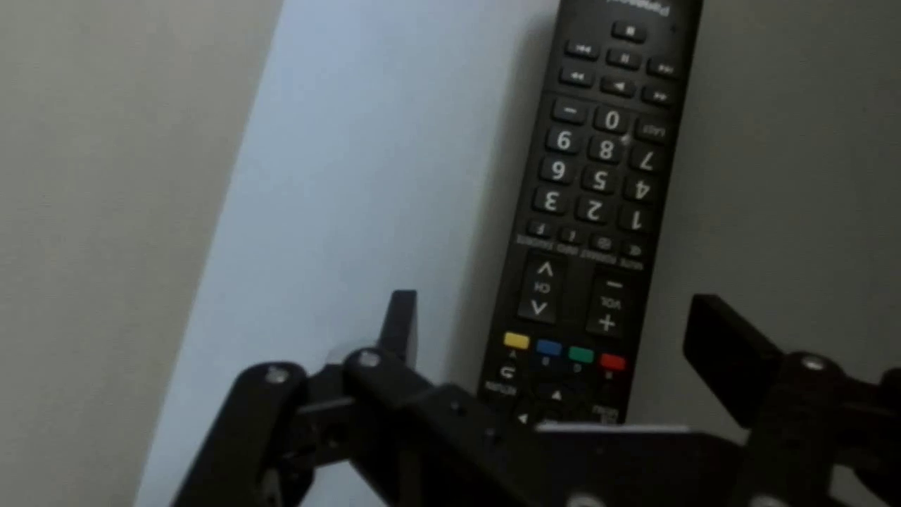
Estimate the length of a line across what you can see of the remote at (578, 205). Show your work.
Physical size ≈ 4.7 cm
Edges: (520, 195), (660, 221)
Apparent size = √((660 − 520)² + (221 − 195)²) = 142 px
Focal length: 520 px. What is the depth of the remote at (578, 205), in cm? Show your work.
Distance from the camera = focal length × physical size ÷ apparent size = 520 × 4.7 ÷ 142 = 17.2 cm
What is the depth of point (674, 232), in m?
0.202
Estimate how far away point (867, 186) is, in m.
0.207
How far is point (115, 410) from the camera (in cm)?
18.3
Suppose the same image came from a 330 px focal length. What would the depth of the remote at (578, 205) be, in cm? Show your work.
Distance from the camera = focal length × physical size ÷ apparent size = 330 × 4.7 ÷ 142 = 10.9 cm
